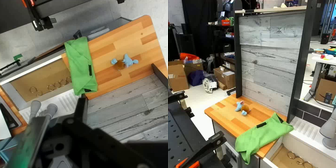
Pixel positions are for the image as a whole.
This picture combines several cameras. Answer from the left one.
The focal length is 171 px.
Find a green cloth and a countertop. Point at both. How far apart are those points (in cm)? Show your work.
Green cloth: at (80, 65), depth ≈ 72.3 cm
Countertop: at (129, 44), depth ≈ 70.5 cm
Offset across the image ≈ 22.2 cm
Depth offset = 72.3 − 70.5 = 1.8 cm
Total distance = √(offset across the image² + depth offset²) = √(22.2² + 1.8²) = 22.3 cm
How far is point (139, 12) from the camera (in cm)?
119.1
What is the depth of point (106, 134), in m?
0.093
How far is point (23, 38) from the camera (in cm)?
127.3
